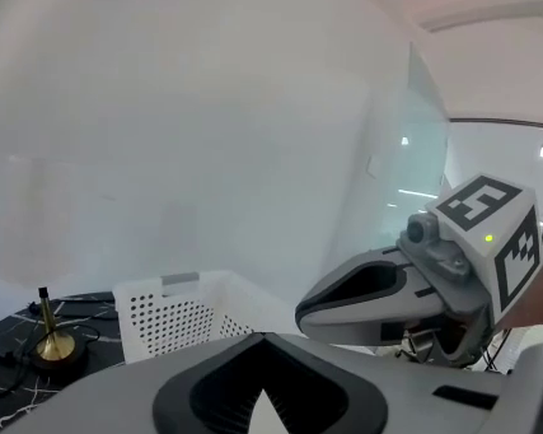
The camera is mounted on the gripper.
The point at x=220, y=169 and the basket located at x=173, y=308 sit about 0.436 m from each other.
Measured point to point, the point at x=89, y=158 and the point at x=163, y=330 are 0.507 m apart.
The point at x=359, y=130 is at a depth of 0.847 m.
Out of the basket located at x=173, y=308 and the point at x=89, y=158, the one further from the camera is the point at x=89, y=158.
